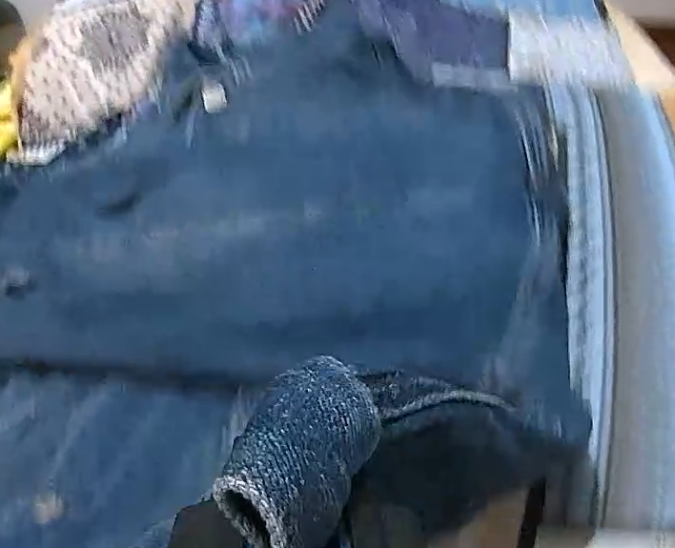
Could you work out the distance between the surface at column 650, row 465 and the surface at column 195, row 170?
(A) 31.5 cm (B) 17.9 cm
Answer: A
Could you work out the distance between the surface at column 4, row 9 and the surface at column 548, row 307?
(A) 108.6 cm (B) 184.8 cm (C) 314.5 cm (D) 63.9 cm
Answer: B
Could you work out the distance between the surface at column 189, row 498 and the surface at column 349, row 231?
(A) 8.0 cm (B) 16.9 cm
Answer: B
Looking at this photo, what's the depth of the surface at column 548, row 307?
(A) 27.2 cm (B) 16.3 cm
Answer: A
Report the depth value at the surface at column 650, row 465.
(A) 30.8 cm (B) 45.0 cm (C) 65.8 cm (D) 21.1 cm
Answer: D
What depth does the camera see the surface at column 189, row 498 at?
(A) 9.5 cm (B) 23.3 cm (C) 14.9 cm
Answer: B
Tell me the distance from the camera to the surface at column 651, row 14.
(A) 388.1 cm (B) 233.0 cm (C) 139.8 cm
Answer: C
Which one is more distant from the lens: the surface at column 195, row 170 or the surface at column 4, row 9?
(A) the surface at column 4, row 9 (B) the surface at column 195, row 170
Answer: A
